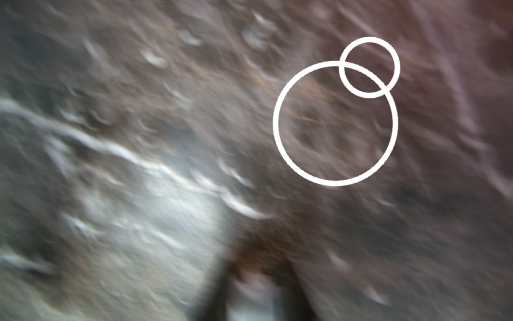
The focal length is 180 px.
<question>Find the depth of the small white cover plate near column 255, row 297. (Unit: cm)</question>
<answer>Maybe 9.9 cm.</answer>
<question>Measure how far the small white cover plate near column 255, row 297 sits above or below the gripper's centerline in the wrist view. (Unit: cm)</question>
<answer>1.8 cm down in the tool frame.</answer>
